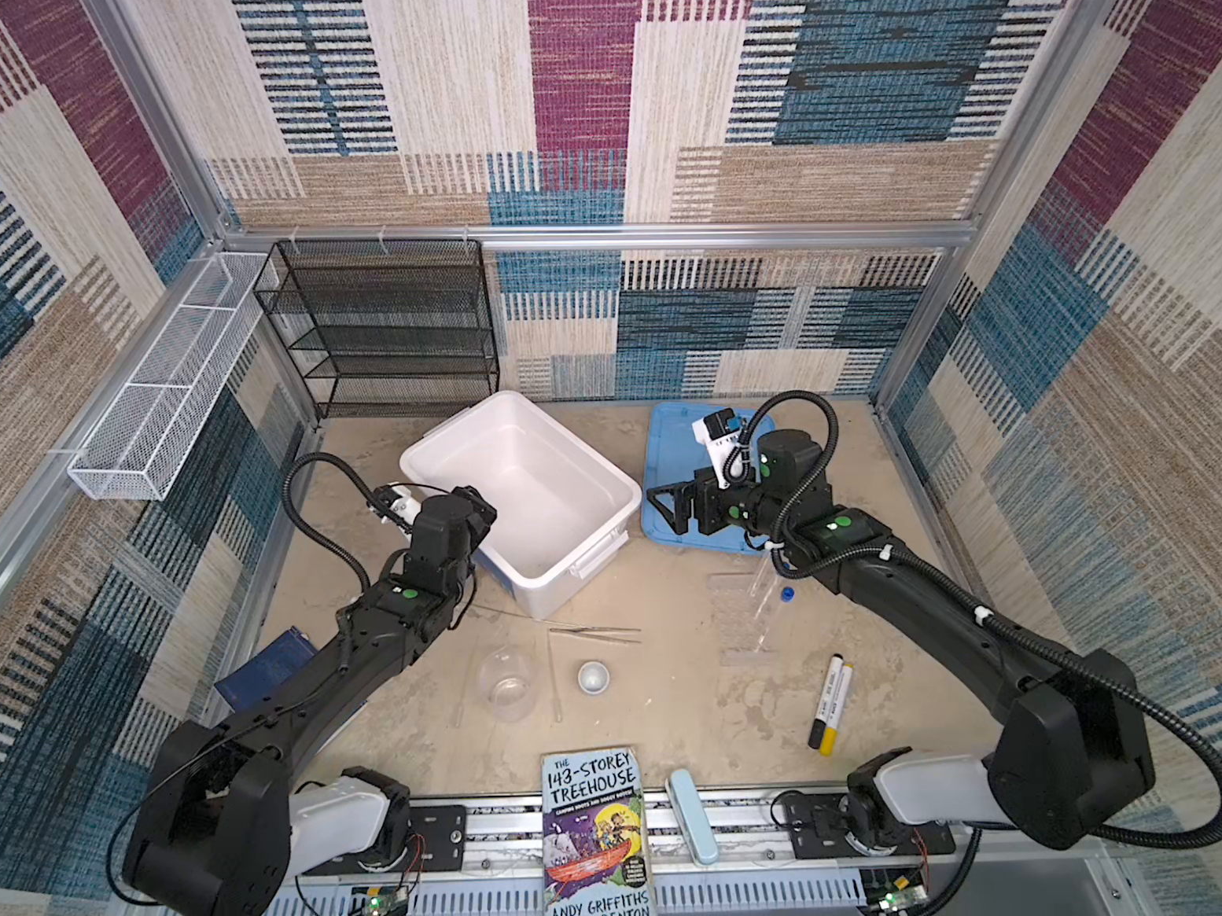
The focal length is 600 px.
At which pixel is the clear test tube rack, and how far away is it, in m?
(747, 631), 0.909 m
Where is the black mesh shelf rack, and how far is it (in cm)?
(351, 314), 110.6 cm
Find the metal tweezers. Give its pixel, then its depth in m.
(600, 632), 0.918 m
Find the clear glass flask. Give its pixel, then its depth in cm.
(509, 682), 88.5 cm
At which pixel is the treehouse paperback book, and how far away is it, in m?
(590, 788), 0.758 m
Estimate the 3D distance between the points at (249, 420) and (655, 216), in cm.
77.9
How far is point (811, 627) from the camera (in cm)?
92.8
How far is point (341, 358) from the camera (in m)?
1.160
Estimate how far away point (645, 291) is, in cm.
109.1
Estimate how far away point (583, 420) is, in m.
1.216
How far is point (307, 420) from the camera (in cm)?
125.0
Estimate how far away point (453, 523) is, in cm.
64.2
